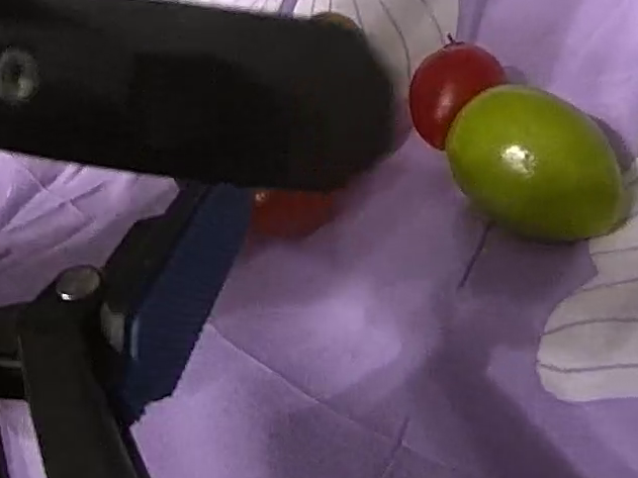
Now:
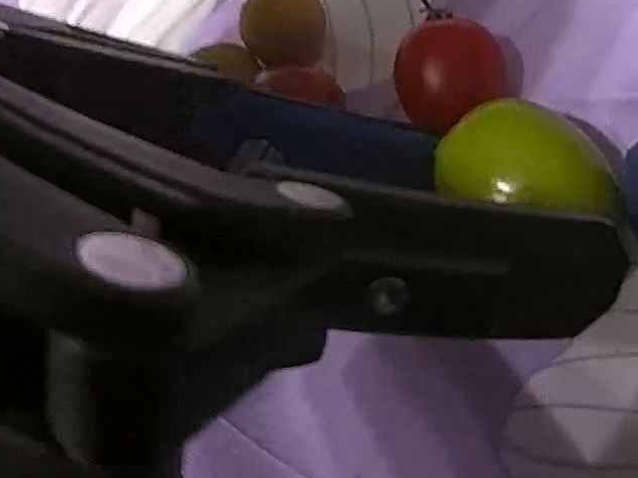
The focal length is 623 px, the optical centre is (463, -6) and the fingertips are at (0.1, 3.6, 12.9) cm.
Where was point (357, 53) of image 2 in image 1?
[394, 70]
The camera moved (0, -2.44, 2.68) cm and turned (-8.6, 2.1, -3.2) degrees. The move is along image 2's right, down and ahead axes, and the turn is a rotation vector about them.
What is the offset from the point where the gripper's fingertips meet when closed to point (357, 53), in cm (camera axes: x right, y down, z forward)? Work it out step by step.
Same point in image 1: (394, 70)
Lens distortion: small
Corrected for the turn = (394, 70) rotated by (8.6, -2.1, 3.2) degrees = (370, -28)
Parallax in y = -28 − 53 = -81 px
Pixels from centre = -28 − (-6) = -22 px
Depth = (focal length × move down − pixels from centre × move ahead) ÷ parallax = (623 × (-2.44) − (-22) × 2.68) ÷ (-81) = (-1520.12 − (-58.96)) ÷ (-81) = -1461.16 ÷ (-81) = 18.0 cm
Right of the camera = (x − centre x) × depth ÷ focal length = (357 − 463) × 18.0 ÷ 623 = -3.1 cm
Down from the camera = (y − centre y) × depth ÷ focal length = (53 − (-6)) × 18.0 ÷ 623 = 1.7 cm
Offset = (right, down, depth) − fingertips = (-3.1, 1.7, 18.0) − (0.1, 3.6, 12.9) = (-3.2, -1.9, 5.1) cm
Would closing now pinch that exact spot? no
